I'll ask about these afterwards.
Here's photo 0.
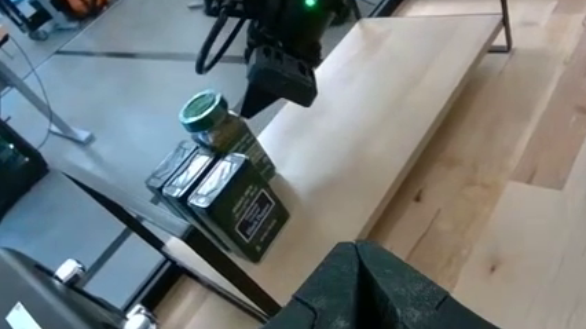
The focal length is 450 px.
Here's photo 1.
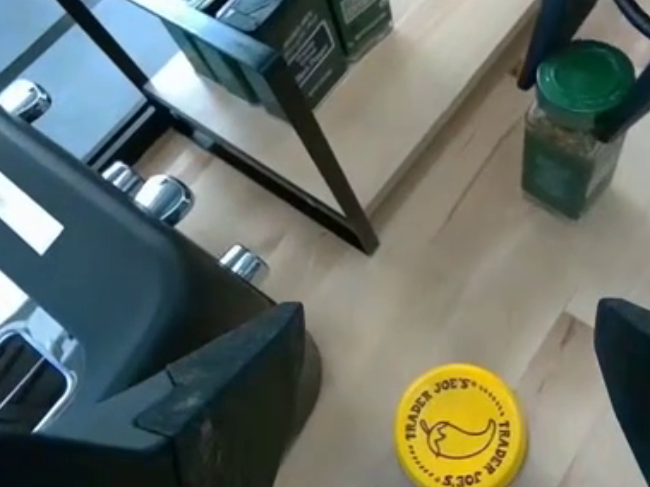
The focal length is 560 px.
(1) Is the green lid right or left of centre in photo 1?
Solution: Right.
